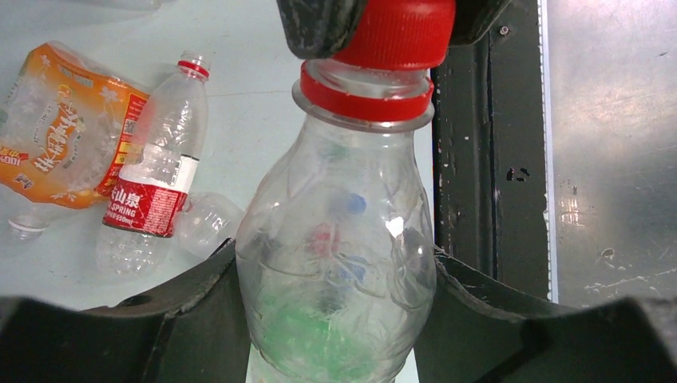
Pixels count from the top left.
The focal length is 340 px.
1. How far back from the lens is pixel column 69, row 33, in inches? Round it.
about 15 inches
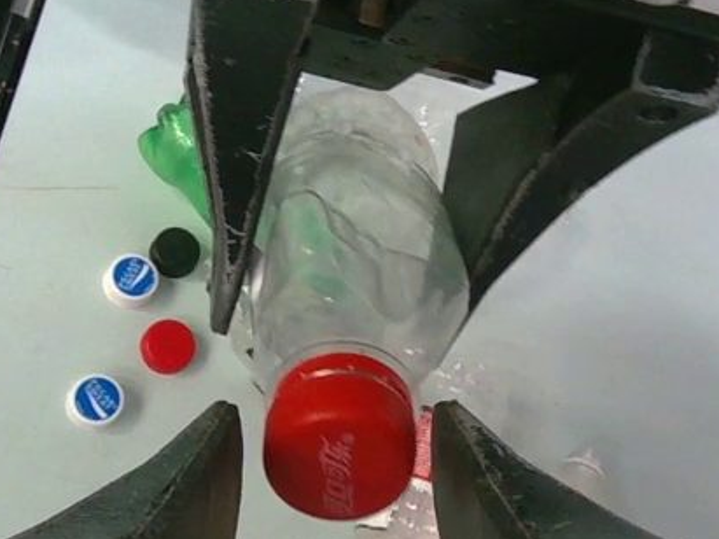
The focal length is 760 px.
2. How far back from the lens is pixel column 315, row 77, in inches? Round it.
about 9 inches
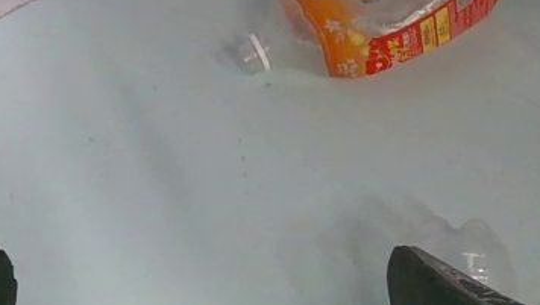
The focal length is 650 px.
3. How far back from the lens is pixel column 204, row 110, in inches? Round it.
about 20 inches
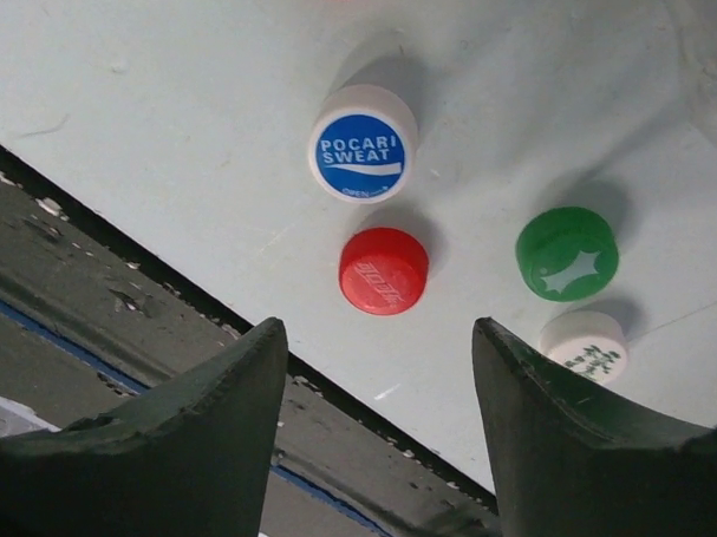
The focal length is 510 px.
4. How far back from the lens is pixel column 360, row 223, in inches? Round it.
about 7 inches
